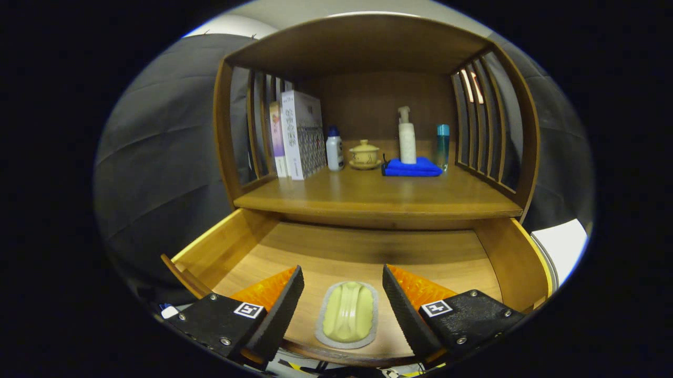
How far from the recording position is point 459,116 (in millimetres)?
385

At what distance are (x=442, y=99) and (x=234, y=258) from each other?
0.734 metres

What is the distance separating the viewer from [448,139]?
1.245ft

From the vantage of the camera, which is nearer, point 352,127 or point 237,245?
point 237,245

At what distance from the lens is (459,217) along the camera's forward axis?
0.199 metres

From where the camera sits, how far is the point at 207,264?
0.675ft

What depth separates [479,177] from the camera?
32.2 centimetres

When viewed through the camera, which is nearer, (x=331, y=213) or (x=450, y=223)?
(x=331, y=213)

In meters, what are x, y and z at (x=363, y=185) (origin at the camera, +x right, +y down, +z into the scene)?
(0.044, -0.025, 0.338)

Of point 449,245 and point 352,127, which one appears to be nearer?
point 449,245

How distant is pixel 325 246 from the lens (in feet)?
1.061

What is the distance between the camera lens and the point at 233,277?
0.234 metres

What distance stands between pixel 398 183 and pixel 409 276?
0.812ft

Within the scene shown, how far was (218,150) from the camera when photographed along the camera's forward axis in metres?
0.255

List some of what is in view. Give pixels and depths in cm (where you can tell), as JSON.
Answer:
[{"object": "soap dish", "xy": [347, 314]}, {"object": "table", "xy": [368, 196], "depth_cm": 27.8}]

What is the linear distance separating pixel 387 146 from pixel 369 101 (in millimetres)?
179

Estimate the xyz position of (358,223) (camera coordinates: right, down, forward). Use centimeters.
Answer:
(3.6, 6.9, 36.6)

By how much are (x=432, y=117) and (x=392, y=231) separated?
0.421 meters
